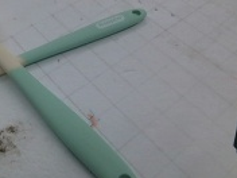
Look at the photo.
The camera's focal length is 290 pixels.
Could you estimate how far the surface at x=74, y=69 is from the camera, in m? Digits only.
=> 0.202
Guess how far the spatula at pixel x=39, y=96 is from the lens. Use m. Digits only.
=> 0.177
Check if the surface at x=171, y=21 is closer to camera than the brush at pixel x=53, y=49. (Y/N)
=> N
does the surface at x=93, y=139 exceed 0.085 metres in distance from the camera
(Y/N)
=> Y
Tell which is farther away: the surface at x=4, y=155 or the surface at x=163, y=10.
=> surface at x=163, y=10
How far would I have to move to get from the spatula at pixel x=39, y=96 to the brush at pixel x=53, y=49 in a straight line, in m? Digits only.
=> 0.043
